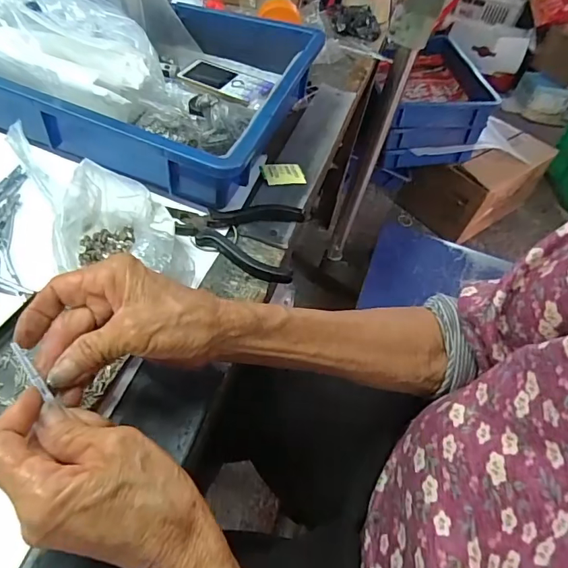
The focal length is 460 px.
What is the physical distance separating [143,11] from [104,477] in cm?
57.1

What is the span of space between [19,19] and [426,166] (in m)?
1.219

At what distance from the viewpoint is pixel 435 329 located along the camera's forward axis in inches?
13.54

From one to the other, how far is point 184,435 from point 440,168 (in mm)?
1326

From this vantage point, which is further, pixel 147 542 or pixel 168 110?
pixel 168 110

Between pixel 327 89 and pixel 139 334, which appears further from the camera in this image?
pixel 327 89

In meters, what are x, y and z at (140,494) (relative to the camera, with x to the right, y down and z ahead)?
(-0.065, 0.090, 0.207)

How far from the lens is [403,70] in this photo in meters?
0.827

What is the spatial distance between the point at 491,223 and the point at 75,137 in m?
1.483

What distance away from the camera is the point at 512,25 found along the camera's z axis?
2326 mm

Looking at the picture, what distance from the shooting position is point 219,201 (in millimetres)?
469

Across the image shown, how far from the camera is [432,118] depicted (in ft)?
3.960

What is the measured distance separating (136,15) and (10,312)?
0.436 metres

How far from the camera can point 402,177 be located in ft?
4.710

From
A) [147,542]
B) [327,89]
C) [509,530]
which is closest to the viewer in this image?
[147,542]

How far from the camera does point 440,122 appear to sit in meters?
1.222

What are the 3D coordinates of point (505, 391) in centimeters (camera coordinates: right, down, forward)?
(11.7, 5.6, 27.0)

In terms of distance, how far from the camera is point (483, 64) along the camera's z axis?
229.8 centimetres

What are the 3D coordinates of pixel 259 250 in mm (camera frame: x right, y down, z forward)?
(-25, -34, 426)

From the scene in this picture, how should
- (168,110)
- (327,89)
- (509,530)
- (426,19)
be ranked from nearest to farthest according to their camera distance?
(509,530) < (168,110) < (327,89) < (426,19)

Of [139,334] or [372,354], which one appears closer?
[139,334]

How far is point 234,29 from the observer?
1.882 feet

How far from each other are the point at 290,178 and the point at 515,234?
135.8 cm
